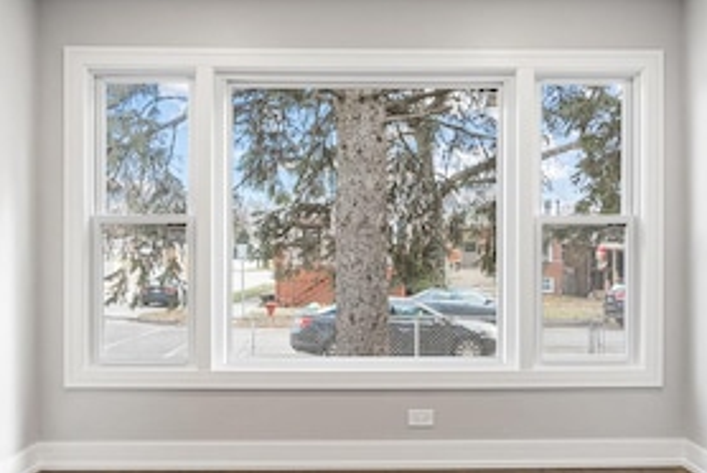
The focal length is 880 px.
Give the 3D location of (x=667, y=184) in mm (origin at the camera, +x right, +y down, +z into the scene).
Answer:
(1772, -290, 4905)

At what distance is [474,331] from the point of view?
16.7 feet

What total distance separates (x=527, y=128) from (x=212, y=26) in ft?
6.07

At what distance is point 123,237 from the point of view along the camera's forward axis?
5.05 m

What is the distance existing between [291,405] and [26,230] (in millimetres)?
1717

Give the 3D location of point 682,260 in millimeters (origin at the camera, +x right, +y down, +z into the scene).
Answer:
(1868, 140, 4909)

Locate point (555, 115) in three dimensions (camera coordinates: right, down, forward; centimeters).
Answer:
(117, -69, 507)

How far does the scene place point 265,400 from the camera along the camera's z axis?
16.0 ft

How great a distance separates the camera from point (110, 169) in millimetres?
5106

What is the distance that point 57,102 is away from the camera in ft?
16.3

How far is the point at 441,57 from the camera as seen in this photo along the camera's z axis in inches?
194

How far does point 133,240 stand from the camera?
505 centimetres

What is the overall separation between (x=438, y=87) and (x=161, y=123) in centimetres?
161

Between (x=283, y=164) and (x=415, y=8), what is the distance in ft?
3.79

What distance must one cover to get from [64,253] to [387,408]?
200 centimetres

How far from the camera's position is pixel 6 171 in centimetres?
454

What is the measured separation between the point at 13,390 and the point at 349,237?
1994 mm

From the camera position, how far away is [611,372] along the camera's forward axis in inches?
192
